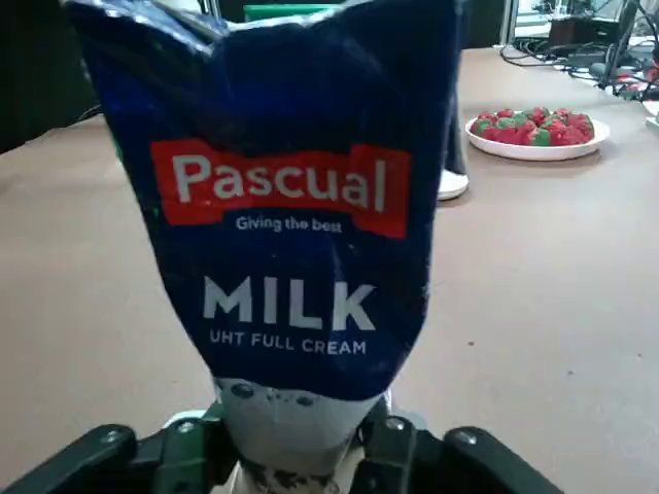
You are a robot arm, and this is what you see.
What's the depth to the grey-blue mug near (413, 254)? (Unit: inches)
No grey-blue mug in this image
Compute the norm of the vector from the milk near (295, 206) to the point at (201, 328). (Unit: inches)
1.5in
